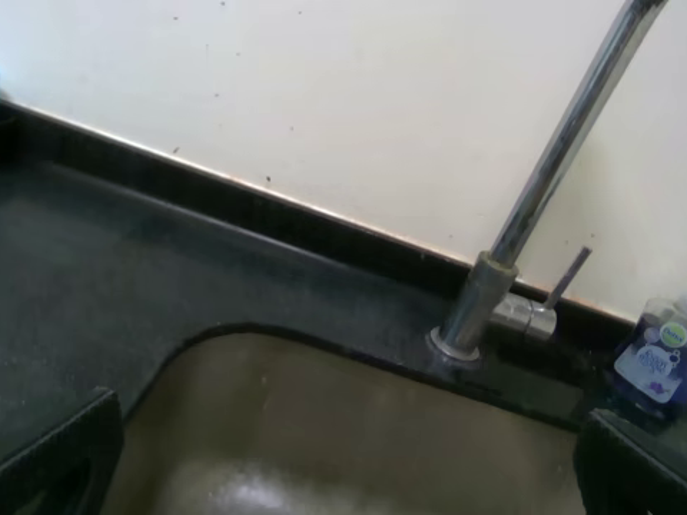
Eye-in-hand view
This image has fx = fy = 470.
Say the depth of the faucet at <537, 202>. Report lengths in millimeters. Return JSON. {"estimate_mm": 370}
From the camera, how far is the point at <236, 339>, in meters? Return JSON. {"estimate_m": 0.373}
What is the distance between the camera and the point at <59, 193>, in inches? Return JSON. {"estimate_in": 18.4}
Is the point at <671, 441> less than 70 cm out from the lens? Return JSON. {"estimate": true}
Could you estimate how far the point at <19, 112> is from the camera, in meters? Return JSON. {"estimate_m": 0.483}
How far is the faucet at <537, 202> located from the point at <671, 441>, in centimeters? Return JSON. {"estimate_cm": 26.1}
